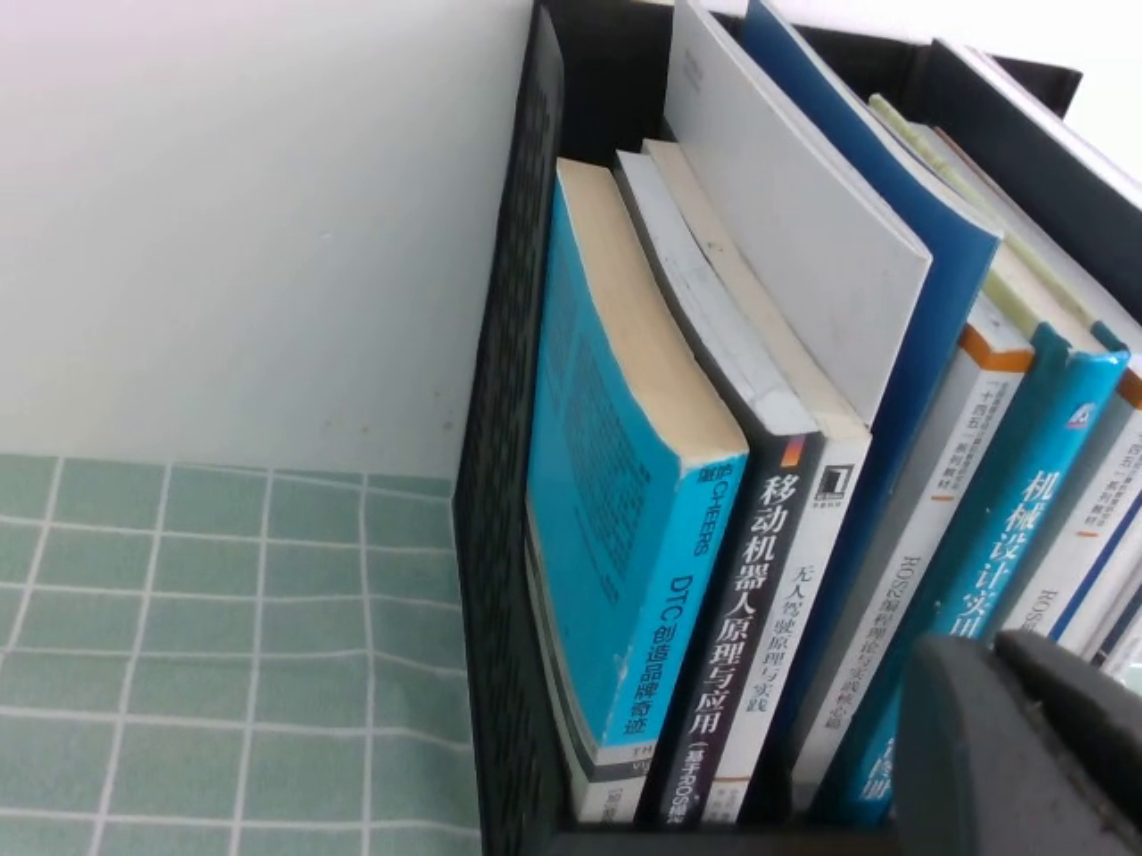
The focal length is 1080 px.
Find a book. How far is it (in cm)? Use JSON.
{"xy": [636, 464], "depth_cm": 29.1}
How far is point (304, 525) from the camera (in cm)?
59.3
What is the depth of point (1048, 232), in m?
0.355
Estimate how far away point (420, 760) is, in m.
0.483
